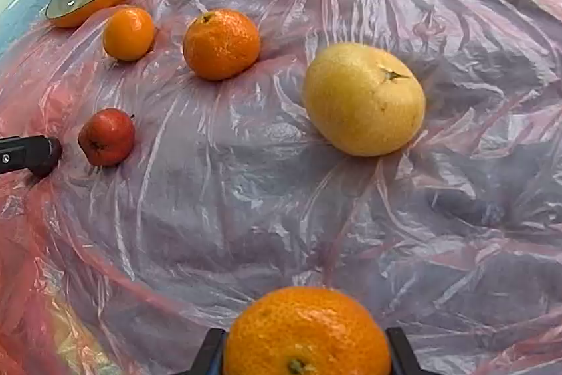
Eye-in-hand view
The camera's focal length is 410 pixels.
**Question:** Tell me if the yellow fruit at x=366, y=102 is wider than 80 millimeters. Yes or no?
**Answer:** No

**Question:** The yellow fruit at x=366, y=102 and the red fruit at x=107, y=135: which of them is farther from the lens?
**Answer:** The red fruit

